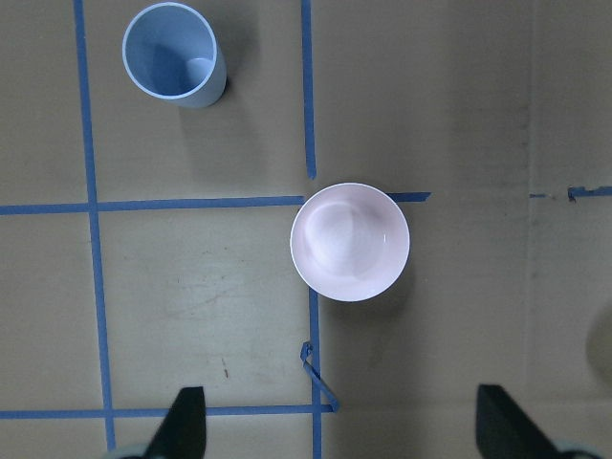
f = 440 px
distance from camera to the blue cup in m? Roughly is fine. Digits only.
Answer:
0.44
